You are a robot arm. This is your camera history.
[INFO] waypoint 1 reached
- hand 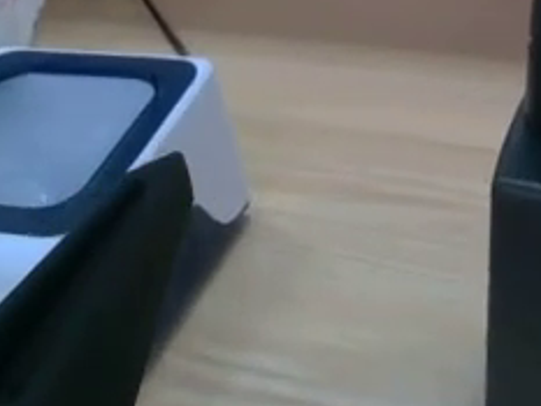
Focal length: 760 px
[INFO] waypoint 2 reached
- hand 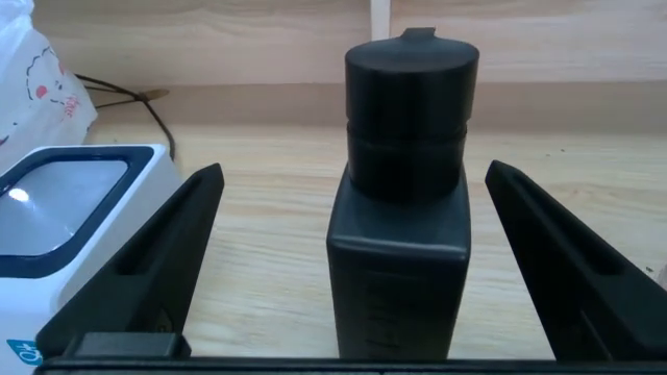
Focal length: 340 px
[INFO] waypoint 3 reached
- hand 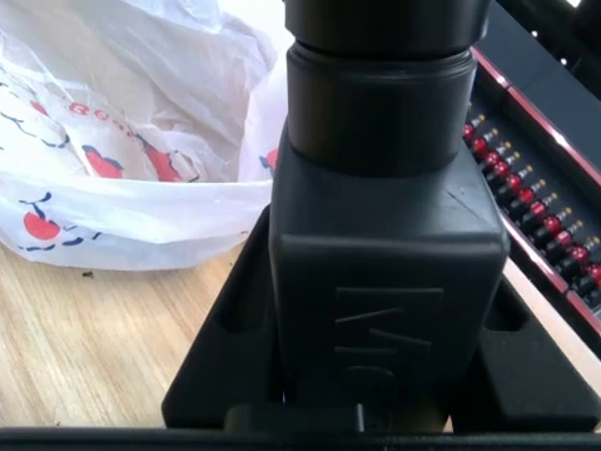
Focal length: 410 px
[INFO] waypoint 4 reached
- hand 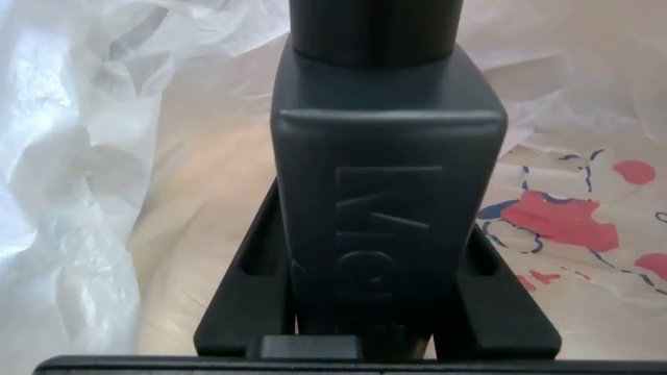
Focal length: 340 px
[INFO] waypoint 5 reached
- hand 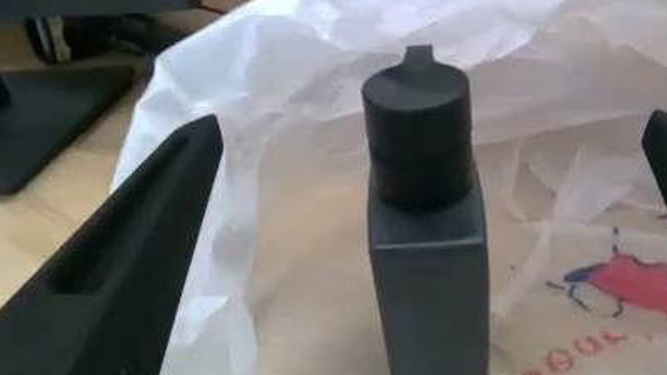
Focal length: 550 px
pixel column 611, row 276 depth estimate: 24.6cm
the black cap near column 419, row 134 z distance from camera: 14.3cm
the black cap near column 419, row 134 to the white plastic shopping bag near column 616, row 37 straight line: 11.5cm
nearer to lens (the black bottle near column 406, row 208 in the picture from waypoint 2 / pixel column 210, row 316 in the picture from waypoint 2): The black bottle near column 406, row 208 in the picture from waypoint 2
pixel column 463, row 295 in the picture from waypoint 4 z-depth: 7.4cm
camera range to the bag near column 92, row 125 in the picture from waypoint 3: 30.9cm
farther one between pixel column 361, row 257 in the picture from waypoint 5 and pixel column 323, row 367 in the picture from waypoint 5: Pixel column 361, row 257 in the picture from waypoint 5
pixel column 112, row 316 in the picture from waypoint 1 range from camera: 9.7cm
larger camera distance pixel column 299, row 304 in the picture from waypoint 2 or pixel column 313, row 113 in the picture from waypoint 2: Pixel column 313, row 113 in the picture from waypoint 2
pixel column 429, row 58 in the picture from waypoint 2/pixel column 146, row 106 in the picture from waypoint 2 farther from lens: Pixel column 146, row 106 in the picture from waypoint 2
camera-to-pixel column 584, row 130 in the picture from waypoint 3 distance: 175.8cm
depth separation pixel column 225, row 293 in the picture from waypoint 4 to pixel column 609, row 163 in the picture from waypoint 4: 9.3cm
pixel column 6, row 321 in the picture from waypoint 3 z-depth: 16.9cm
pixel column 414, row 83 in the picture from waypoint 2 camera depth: 6.6cm
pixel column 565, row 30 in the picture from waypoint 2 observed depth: 36.2cm
